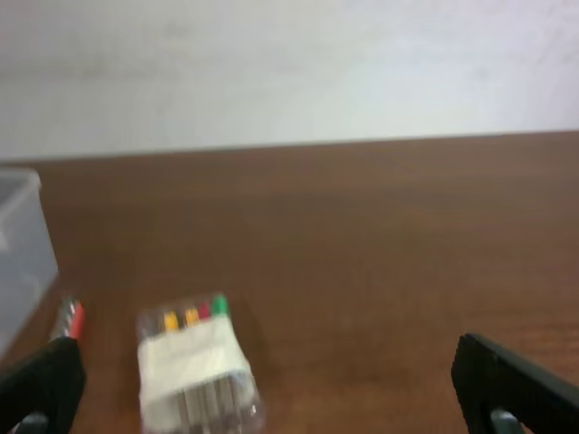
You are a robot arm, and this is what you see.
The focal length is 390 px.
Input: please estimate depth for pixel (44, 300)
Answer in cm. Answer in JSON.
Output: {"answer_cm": 32.8}
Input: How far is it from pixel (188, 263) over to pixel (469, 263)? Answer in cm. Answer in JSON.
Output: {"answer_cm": 26.9}
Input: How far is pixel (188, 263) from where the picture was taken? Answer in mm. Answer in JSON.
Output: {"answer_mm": 373}
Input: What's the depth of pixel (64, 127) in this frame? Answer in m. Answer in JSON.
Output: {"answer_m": 0.561}
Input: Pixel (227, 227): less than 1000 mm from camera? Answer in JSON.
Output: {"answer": true}
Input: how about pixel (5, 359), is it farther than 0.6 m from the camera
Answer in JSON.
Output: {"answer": false}
